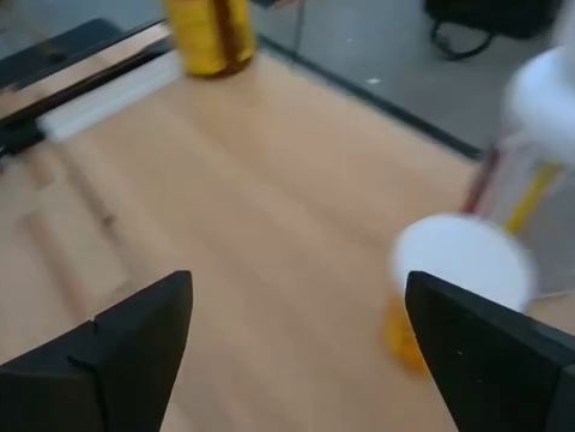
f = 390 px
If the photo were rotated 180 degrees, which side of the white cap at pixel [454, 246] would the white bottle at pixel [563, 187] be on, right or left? Left
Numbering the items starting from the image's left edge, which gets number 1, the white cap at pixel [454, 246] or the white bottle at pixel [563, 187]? The white cap
